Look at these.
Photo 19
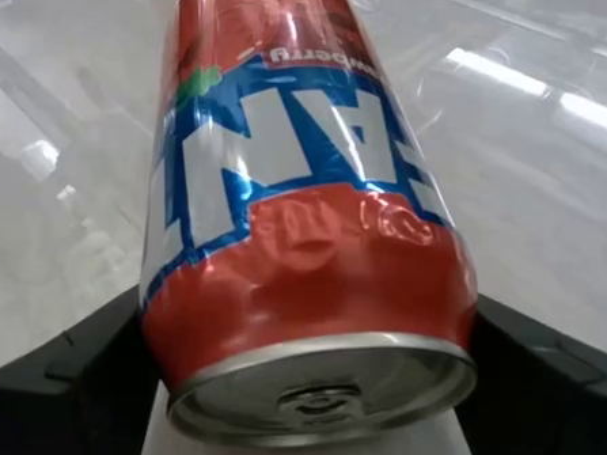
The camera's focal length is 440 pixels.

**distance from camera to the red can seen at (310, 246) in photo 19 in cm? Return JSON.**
{"estimate_cm": 6.5}

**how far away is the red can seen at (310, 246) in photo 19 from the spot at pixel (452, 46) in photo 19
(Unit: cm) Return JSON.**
{"estimate_cm": 20.1}

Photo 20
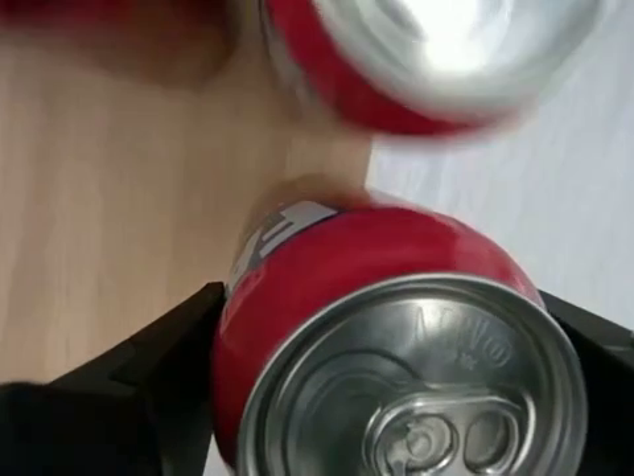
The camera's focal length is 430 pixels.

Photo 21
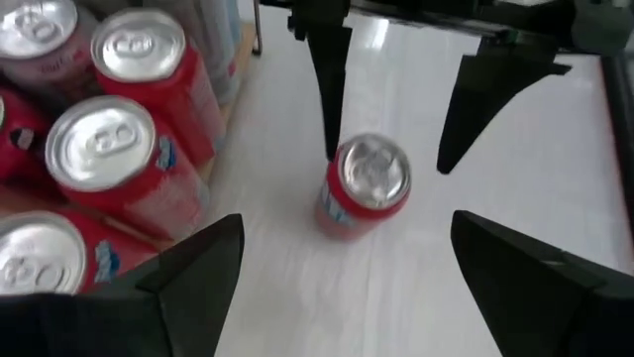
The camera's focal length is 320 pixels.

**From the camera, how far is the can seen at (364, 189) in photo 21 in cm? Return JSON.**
{"estimate_cm": 22.6}

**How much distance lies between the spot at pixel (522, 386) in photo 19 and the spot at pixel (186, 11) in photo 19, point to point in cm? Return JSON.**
{"estimate_cm": 11.3}

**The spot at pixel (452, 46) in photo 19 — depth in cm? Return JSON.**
{"estimate_cm": 22.8}

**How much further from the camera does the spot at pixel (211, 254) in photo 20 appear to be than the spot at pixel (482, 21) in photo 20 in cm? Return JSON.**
{"estimate_cm": 12.7}

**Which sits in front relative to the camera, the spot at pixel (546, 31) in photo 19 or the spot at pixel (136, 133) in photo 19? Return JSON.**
{"estimate": "spot at pixel (136, 133) in photo 19"}

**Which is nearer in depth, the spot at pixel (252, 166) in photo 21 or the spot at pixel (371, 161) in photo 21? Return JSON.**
{"estimate": "spot at pixel (371, 161) in photo 21"}

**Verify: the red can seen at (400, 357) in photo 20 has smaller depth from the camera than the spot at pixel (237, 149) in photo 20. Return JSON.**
{"estimate": true}

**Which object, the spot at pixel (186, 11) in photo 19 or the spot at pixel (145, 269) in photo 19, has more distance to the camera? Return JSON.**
{"estimate": "spot at pixel (186, 11) in photo 19"}

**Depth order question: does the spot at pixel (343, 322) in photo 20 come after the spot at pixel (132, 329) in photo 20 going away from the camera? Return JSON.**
{"estimate": false}

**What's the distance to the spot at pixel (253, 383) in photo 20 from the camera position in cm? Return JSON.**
{"estimate_cm": 6.4}

